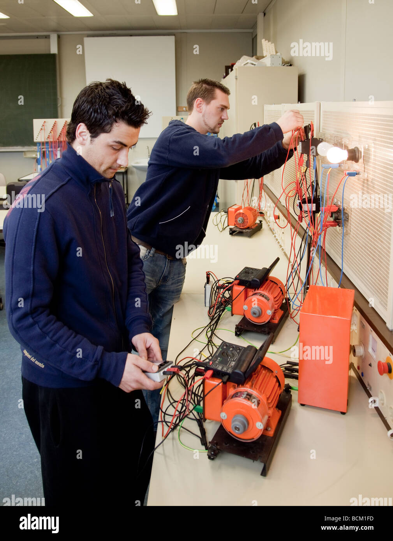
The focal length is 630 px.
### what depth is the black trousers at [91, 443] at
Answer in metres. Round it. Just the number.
1.64

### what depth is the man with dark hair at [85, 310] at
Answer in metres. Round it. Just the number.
1.61

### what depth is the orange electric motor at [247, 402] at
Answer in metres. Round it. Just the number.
1.50

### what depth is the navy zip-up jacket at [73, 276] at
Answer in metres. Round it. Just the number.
1.57

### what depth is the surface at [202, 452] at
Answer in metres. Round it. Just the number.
1.58

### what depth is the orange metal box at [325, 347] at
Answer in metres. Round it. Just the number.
1.65

